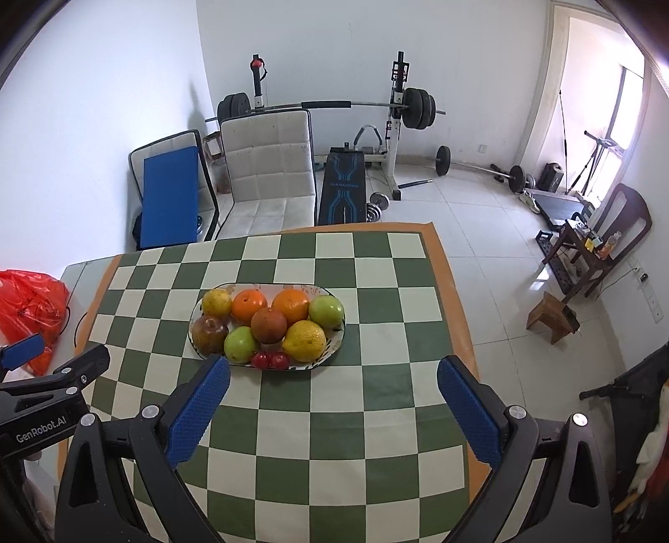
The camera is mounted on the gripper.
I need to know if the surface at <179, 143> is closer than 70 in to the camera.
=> Yes
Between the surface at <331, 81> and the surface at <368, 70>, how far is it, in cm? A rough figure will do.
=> 30 cm
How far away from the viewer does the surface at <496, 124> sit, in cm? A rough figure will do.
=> 175 cm
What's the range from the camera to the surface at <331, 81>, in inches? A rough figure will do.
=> 61 in
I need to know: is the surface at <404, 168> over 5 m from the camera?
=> No
